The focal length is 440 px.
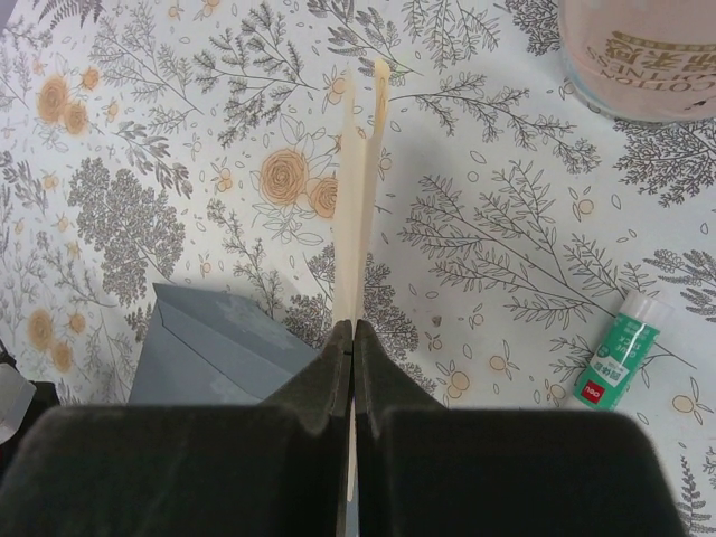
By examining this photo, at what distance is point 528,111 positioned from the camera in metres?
0.242

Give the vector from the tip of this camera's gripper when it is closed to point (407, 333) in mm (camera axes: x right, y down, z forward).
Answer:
(31, 18, 120)

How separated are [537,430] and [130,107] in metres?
0.426

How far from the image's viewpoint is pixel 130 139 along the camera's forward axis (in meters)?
0.371

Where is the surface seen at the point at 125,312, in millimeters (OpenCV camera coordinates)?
(-198, 33, 372)

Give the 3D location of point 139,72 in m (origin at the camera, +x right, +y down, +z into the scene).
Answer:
(-0.185, -0.170, 0.368)

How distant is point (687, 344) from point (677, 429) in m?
0.042

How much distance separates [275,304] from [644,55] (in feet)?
0.799

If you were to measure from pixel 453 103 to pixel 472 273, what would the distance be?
0.101 metres

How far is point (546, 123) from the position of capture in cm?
23.8

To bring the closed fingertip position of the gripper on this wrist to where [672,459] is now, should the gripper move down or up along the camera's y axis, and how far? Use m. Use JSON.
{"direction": "down", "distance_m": 0.072}

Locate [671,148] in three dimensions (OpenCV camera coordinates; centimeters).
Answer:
(15.5, -6.2, 21.4)

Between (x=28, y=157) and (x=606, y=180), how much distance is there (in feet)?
1.655

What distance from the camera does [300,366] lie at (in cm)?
30.0

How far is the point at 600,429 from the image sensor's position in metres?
0.033

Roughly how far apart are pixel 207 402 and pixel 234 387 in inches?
1.16

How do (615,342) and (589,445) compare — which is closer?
(589,445)

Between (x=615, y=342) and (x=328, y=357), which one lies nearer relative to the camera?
(x=328, y=357)

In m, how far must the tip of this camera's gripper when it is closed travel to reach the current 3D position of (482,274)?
0.127

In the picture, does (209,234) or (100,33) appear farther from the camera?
(100,33)

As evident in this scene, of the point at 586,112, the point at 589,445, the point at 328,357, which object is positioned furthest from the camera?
the point at 586,112

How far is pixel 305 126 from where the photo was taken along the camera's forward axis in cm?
30.0

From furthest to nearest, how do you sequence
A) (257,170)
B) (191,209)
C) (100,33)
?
(100,33), (191,209), (257,170)

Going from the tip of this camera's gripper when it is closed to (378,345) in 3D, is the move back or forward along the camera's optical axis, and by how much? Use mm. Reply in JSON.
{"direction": "back", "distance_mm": 28}

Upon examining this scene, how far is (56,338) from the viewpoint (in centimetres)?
41.1

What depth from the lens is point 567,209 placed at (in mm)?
234

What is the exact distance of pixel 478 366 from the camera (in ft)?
0.827
